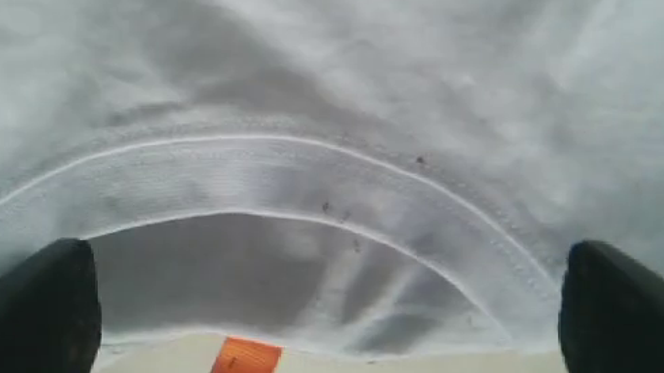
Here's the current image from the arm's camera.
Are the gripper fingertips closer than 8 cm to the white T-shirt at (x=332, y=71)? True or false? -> True.
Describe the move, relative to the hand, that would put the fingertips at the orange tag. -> 2.1 cm left, 5.2 cm down, 3.6 cm forward.
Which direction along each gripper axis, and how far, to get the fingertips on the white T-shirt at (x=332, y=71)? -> 0.2 cm right, 2.1 cm up, 5.9 cm forward.
